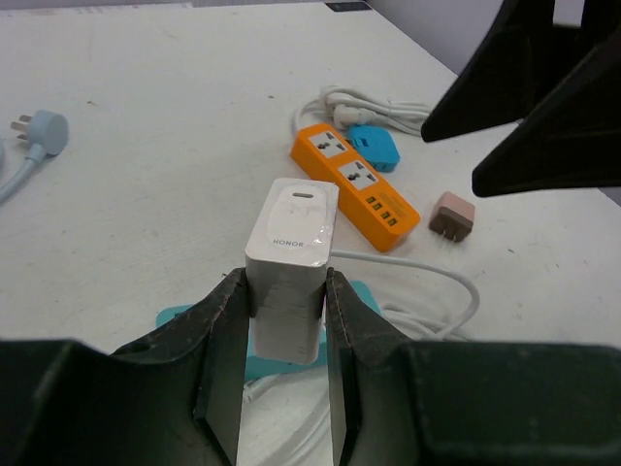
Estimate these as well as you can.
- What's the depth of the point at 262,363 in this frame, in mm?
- 257mm
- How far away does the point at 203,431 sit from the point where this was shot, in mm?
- 81mm
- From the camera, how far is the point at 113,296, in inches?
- 11.3in
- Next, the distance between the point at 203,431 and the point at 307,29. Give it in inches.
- 26.3in
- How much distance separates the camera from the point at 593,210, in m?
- 0.547m
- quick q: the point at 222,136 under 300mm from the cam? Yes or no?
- No
